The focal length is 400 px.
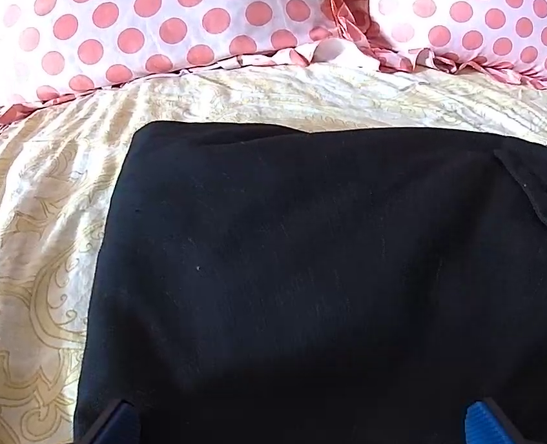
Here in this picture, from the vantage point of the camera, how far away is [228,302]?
0.13 meters

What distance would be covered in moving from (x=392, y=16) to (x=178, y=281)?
430mm

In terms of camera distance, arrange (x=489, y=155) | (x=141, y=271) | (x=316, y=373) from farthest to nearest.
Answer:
(x=489, y=155), (x=141, y=271), (x=316, y=373)

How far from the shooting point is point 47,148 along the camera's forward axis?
11.29 inches

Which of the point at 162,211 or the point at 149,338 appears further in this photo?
the point at 162,211

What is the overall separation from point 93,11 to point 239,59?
6.74 inches

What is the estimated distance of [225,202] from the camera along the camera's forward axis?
161 millimetres

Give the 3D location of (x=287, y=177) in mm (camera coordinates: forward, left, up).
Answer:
(166, -6, 19)

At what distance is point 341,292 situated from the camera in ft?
0.43

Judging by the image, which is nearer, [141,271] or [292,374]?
[292,374]

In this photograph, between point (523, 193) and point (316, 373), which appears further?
point (523, 193)

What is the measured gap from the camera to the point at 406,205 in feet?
0.52

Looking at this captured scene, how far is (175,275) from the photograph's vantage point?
0.14 metres

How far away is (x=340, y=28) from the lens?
0.41 meters

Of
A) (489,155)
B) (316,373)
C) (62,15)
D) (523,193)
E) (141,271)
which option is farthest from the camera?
(62,15)

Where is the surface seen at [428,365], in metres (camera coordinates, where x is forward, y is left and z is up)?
(0.117, -0.051, -0.046)

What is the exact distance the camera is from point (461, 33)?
405 mm

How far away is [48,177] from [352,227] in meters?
0.22

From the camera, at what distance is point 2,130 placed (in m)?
0.36

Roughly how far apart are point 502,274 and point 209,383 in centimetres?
11.9

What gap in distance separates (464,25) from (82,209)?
1.468 feet

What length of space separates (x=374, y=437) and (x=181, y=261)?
92 millimetres

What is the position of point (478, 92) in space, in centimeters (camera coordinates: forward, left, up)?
(36.8, -21.1, 14.7)
